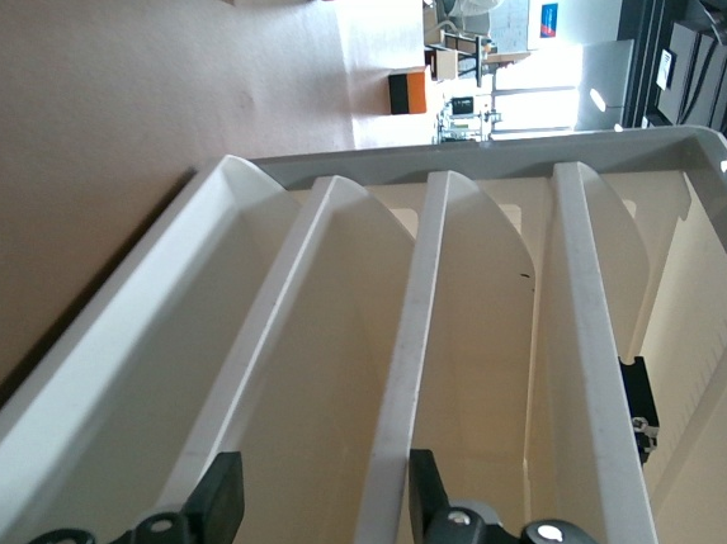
<question>I'm trying to tell which is farther from the camera, the point at x=277, y=185 or the point at x=268, y=466. Tell me briefly.</question>
<answer>The point at x=277, y=185.</answer>
<question>Depth ordering question: the point at x=481, y=212 in front of the point at x=420, y=279 relative to the camera?</question>
<answer>No.</answer>
<question>Depth comparison between the point at x=497, y=542 and the point at x=242, y=337: which is farther? Tell me briefly.</question>
<answer>The point at x=242, y=337 is further away.</answer>
<question>What's the distance from my viewpoint to the point at x=640, y=377? Tell me briefly.</question>
<answer>About 20 centimeters.</answer>
